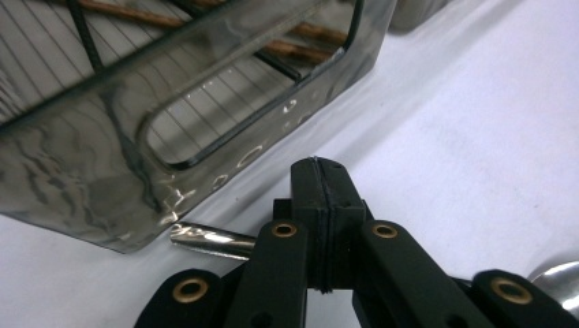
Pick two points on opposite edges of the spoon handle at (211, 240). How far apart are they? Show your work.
Actual size ≈ 1.1 cm
Opposite edges: (209, 253), (215, 227)
Apparent size = sqrt((215 - 209)^2 + (253 - 227)^2) = 27 px
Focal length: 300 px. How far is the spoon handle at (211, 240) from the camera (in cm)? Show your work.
Depth = focal length * actual size / apparent size = 300 * 1.1 / 27 = 12.2 cm
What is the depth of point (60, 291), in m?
0.113
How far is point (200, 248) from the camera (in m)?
0.119
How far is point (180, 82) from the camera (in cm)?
7.0
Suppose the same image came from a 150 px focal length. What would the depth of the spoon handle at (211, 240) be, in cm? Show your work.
Depth = focal length * actual size / apparent size = 150 * 1.1 / 27 = 6.1 cm
